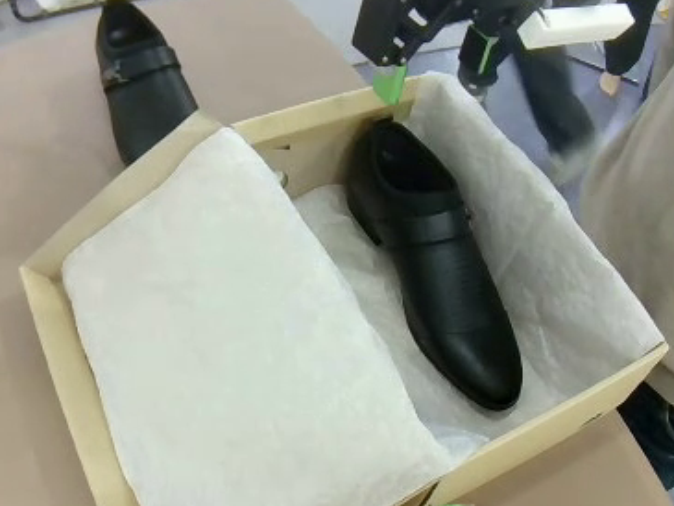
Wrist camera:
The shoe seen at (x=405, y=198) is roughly 7cm across.
